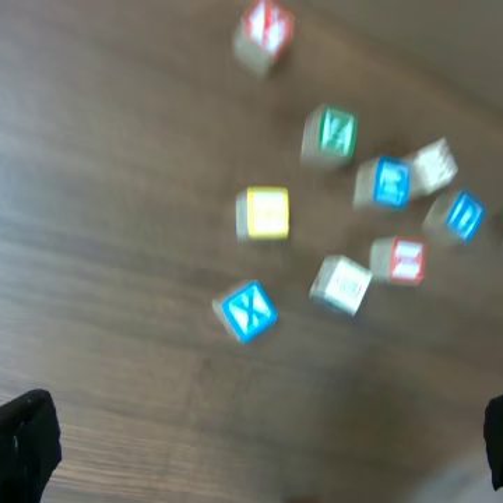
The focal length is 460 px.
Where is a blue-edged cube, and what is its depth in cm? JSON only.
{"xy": [243, 308], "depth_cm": 30.9}
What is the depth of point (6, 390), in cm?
28.2
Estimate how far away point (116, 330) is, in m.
0.31
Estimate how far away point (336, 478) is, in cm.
35.6
